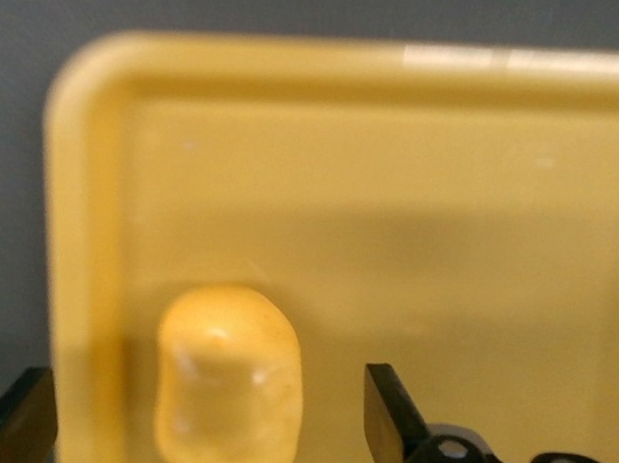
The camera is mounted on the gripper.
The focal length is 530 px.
The left-right offset of the yellow potato with respect to the end effector is 0.3 centimeters to the right.
The approach depth from the fingertips to the yellow potato is about 4.4 centimeters.
